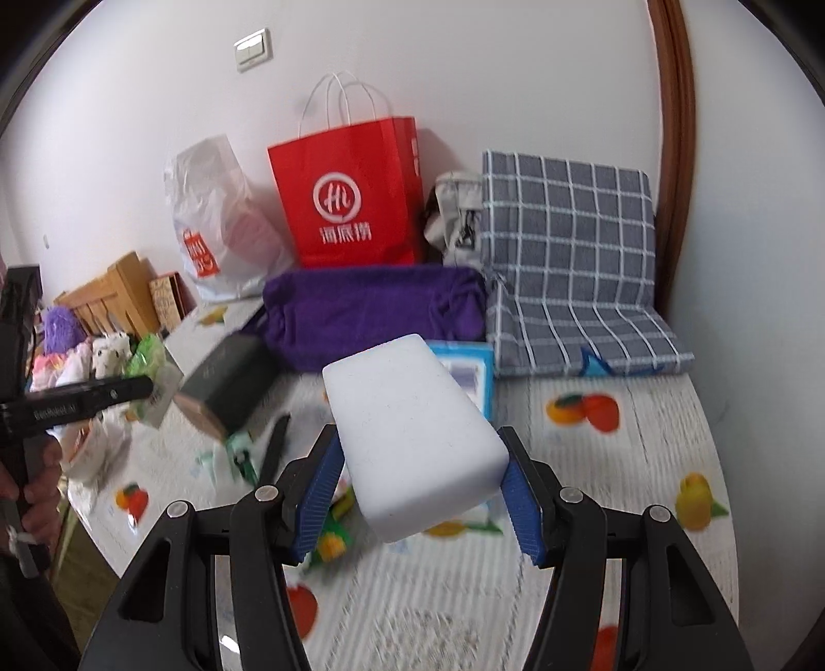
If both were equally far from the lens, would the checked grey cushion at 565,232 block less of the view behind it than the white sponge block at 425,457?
No
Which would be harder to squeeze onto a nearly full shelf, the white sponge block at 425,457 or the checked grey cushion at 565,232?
The checked grey cushion
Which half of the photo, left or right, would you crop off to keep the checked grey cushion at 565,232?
Left
